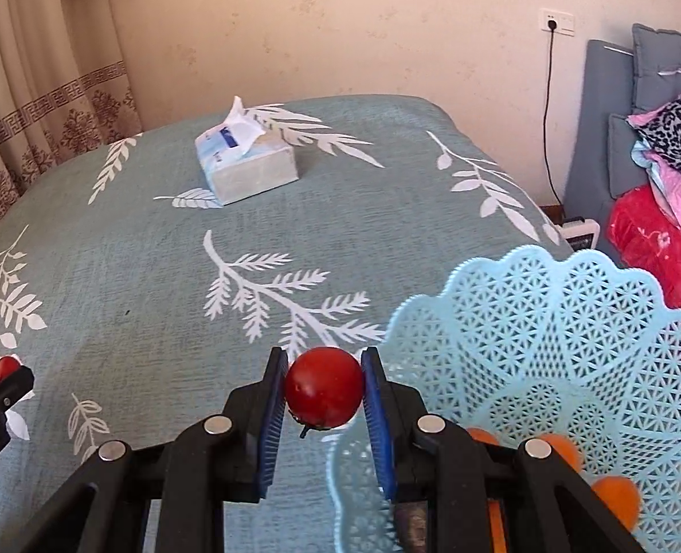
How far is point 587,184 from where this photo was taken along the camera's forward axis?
1.172m

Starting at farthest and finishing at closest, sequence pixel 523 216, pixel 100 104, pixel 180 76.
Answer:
pixel 180 76 > pixel 100 104 > pixel 523 216

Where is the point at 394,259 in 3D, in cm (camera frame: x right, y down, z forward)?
(4.2, -1.3, 27.3)

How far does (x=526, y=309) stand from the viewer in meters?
0.187

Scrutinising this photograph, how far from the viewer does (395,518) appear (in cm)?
12.0

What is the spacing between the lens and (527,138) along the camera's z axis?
3.905ft

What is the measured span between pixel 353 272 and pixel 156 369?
0.533 feet

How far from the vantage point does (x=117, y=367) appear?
0.216 meters

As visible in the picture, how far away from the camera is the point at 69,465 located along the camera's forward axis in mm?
157

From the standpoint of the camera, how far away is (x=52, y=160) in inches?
21.84

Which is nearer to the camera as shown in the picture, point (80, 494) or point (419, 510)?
point (80, 494)

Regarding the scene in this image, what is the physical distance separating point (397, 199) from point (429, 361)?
0.191 meters

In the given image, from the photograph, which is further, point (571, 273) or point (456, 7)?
point (456, 7)

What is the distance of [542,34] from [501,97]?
322 mm

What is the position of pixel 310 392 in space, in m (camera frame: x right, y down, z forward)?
(-0.009, 0.035, 0.103)

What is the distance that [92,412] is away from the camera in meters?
0.188

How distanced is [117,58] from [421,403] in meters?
1.237

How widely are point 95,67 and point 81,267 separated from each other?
0.931 meters

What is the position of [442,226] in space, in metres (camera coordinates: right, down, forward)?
(0.088, -0.042, 0.292)

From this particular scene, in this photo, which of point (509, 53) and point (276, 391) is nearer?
point (276, 391)

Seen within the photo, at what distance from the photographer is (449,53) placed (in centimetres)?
96.7

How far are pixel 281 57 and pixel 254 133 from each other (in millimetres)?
823

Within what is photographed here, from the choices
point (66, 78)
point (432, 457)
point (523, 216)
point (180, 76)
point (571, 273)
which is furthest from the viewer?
point (180, 76)
